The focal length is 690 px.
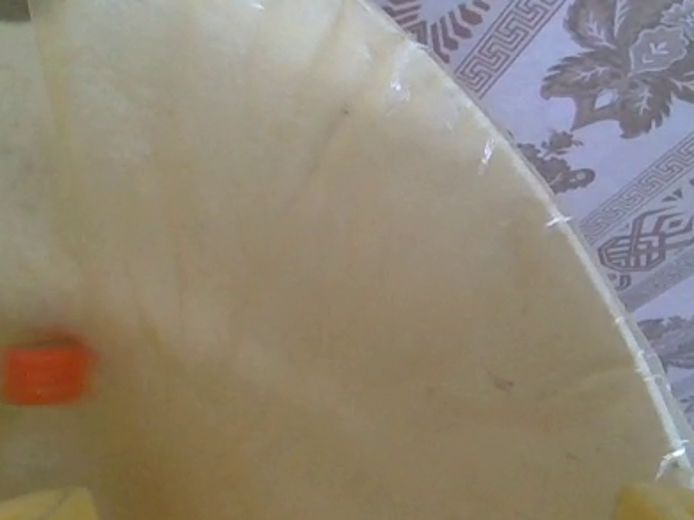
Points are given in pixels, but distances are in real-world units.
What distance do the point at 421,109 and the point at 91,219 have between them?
4.77 inches

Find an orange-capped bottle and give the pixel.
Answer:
(47,370)

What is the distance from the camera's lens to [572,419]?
0.137 meters

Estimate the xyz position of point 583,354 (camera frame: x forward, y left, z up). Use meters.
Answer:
(0.133, -0.045, -0.018)

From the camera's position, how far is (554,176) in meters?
0.270

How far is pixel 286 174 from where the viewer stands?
0.177m

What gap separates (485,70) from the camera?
0.232 meters

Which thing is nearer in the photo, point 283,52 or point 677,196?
point 283,52

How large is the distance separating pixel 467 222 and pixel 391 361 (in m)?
0.047

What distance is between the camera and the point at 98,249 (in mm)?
226

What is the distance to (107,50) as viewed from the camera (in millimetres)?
171

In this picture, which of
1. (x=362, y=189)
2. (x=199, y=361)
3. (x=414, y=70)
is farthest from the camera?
(x=199, y=361)

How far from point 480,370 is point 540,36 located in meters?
0.119

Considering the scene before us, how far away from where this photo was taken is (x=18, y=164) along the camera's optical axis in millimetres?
202

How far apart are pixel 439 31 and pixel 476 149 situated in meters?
0.094

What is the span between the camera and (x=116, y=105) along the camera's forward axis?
18.3cm

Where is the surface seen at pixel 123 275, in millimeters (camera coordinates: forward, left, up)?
(230, 75, -5)

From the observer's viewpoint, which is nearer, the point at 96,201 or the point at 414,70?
the point at 414,70
